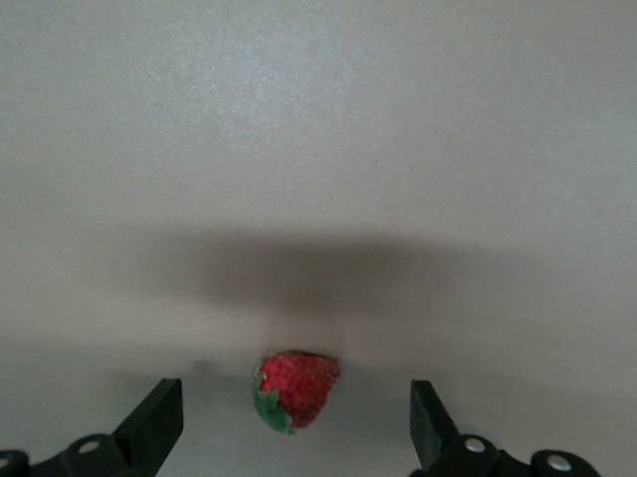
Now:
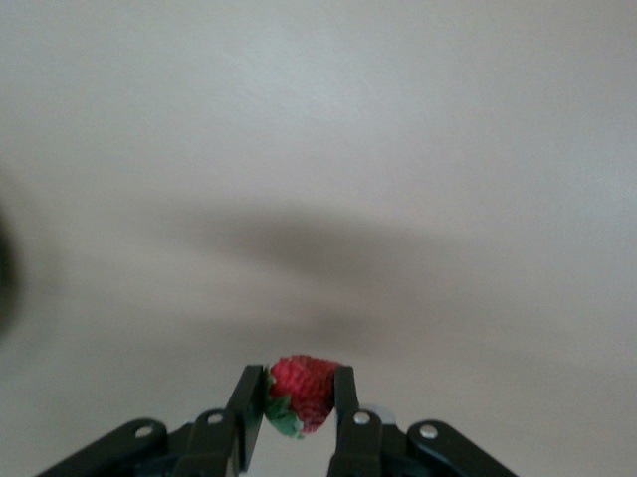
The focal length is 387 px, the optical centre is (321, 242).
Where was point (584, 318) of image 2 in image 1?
[554, 207]
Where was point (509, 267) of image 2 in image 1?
[403, 115]
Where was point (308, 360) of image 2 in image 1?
moved
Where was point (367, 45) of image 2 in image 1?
out of view
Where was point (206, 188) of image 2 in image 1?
out of view
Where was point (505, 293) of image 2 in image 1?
[402, 166]
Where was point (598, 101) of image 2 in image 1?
out of view
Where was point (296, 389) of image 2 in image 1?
moved
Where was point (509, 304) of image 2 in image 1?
[413, 187]
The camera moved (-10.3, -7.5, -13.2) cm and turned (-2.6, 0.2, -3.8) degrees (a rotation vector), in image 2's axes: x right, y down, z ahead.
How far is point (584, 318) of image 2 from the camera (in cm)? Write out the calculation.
Same point in image 1: (554, 207)
Lens distortion: small
Corrected for the turn = (554, 207) rotated by (2.6, -0.2, 3.8) degrees = (556, 205)
Shift in y = 205 - 318 = -113 px
Pixels from centre = 205 - 242 = -37 px
Depth = (focal length * move down - pixels from centre * move ahead) / shift = (387 * (-7.5) - (-37) * (-13.2)) / (-113) = (-2902.5 - 488.4) / (-113) = -3390.9 / (-113) = 30.0 cm
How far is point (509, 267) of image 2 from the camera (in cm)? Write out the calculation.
Same point in image 1: (403, 115)
Lens distortion: small
Corrected for the turn = (403, 115) rotated by (2.6, -0.2, 3.8) degrees = (412, 101)
Shift in y = 101 - 267 = -166 px
Pixels from centre = 101 - 242 = -141 px
Depth = (focal length * move down - pixels from centre * move ahead) / shift = (387 * (-7.5) - (-141) * (-13.2)) / (-166) = (-2902.5 - 1861.2) / (-166) = -4763.7 / (-166) = 28.7 cm
